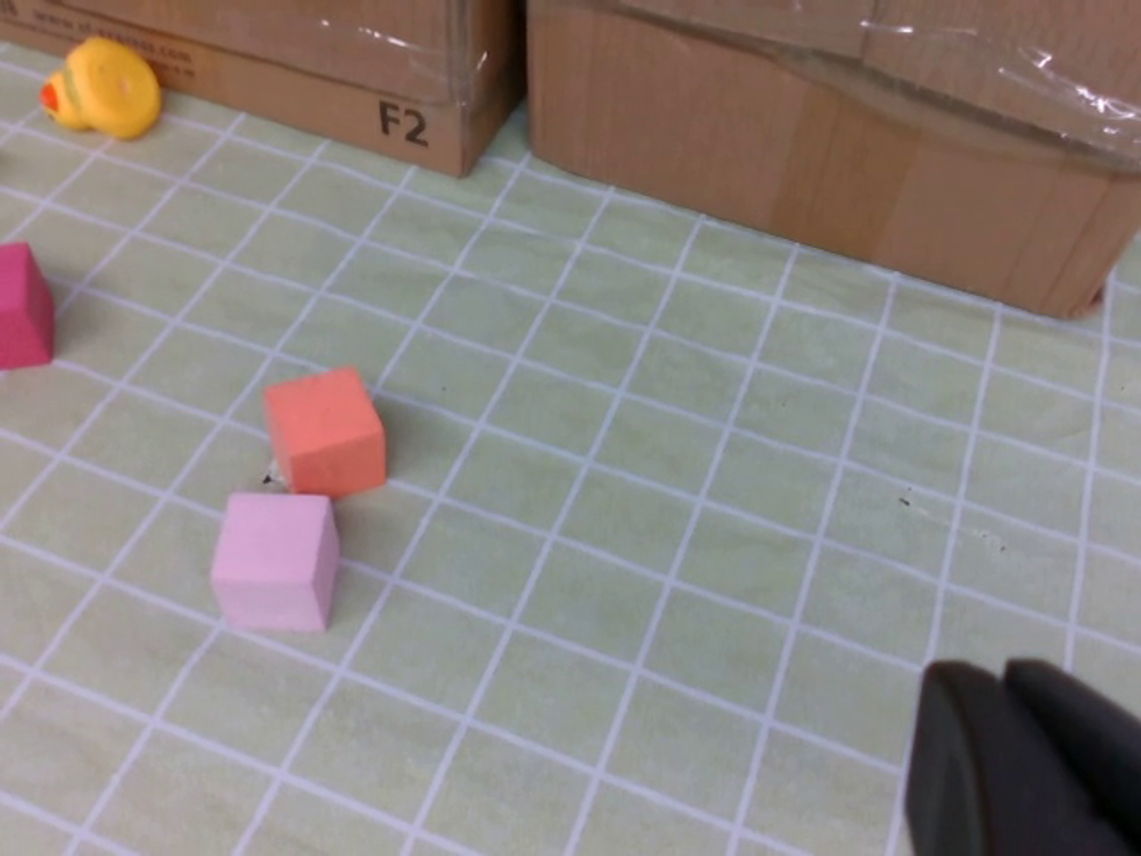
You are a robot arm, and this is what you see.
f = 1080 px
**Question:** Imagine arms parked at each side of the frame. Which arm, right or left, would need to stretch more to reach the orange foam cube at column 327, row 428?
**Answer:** right

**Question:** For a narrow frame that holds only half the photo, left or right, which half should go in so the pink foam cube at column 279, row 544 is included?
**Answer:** left

